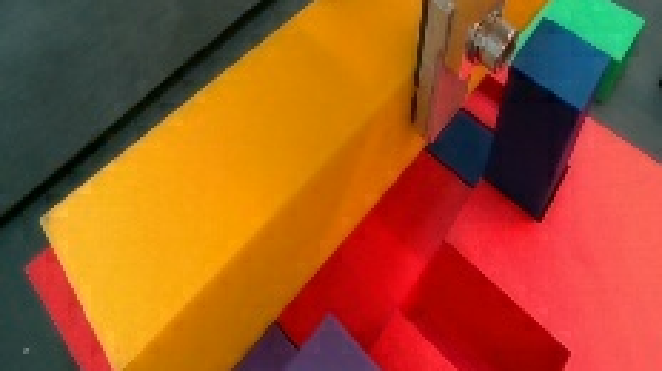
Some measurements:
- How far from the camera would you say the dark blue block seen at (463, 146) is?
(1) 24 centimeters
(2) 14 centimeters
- (1)
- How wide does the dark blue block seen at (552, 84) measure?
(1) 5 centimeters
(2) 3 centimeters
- (2)
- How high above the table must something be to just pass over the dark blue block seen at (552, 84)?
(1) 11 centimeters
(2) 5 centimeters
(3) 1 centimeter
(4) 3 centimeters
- (1)
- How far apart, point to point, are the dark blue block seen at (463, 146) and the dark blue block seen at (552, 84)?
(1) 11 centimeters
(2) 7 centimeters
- (2)
